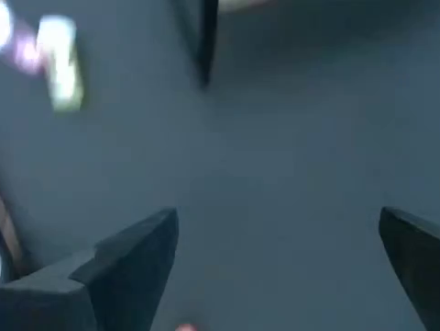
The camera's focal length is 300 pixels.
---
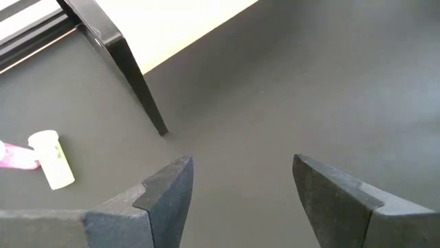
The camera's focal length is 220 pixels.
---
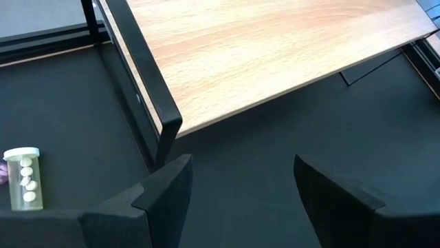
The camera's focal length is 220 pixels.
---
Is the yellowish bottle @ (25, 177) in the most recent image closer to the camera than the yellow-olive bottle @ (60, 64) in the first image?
Yes
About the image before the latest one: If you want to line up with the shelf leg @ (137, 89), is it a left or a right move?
left
